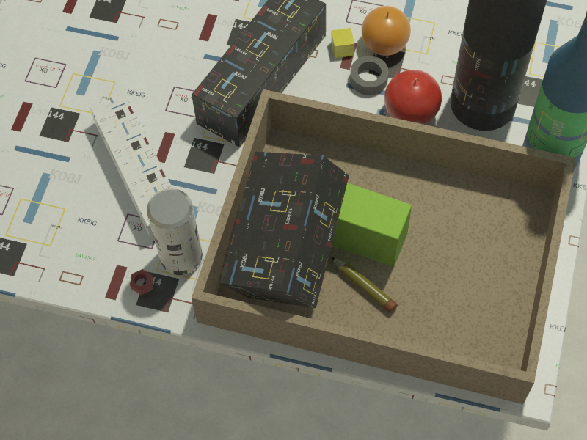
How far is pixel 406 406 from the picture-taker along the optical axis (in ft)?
6.859

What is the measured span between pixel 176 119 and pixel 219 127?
7.2 centimetres

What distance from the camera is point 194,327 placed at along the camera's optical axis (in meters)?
1.376

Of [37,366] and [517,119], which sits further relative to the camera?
[37,366]

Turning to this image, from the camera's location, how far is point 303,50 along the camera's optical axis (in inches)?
59.97

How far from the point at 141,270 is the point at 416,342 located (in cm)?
34.7

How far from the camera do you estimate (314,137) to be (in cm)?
149.3

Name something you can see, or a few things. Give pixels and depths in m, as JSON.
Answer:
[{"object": "box", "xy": [285, 228], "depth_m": 1.295}, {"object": "block", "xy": [372, 225], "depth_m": 1.344}]

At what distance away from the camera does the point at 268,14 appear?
4.932 ft

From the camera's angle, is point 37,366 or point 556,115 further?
point 37,366

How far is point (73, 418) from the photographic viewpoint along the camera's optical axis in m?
2.092

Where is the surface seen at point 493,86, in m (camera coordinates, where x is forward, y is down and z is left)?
(1.406, -0.166, -0.248)

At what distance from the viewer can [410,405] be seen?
209.2 cm

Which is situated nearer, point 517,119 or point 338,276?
point 338,276

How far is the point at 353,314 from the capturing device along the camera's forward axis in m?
1.377

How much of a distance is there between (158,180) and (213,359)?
779 mm

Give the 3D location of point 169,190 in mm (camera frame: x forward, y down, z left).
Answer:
(1311, -34, 144)

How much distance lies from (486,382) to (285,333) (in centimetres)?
23.9
